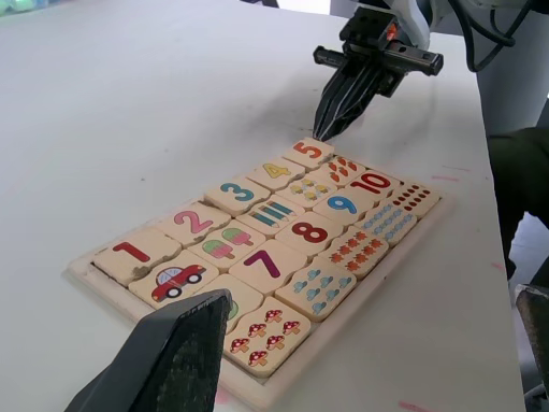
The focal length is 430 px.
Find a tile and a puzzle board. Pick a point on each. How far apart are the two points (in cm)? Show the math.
Tile: at (145, 247), depth ≈ 22.0 cm
Puzzle board: at (300, 244), depth ≈ 23.6 cm
Offset in the image plane ≈ 8.0 cm
Depth offset = 23.6 - 22.0 = 1.6 cm
Straight-line distance = sqrt(offset in the image plane^2 + depth offset^2) = sqrt(8.0^2 + 1.6^2) = 8.2 cm
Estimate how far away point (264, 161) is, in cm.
31.0
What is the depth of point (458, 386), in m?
0.18
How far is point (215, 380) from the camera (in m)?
0.09
